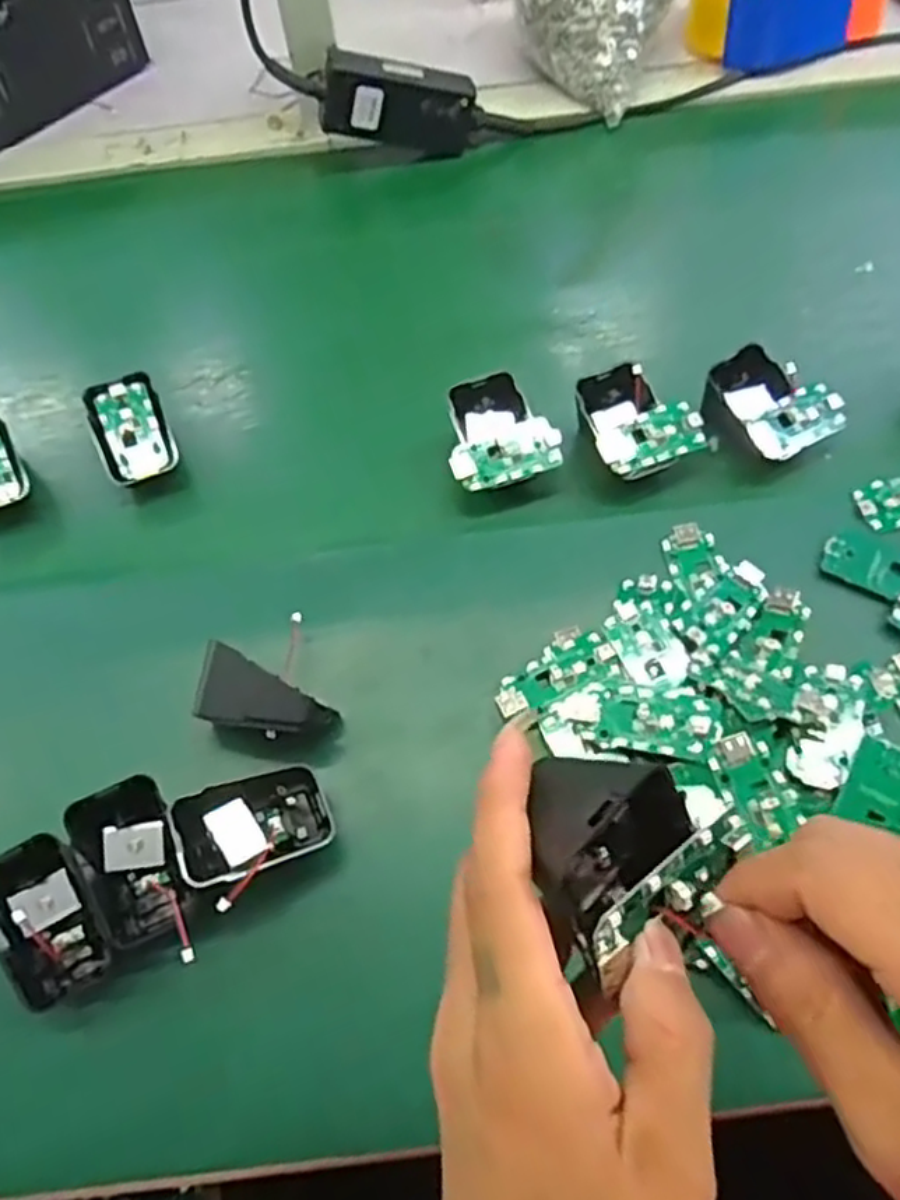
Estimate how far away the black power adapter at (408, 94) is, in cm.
66.2
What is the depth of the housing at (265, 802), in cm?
40.3
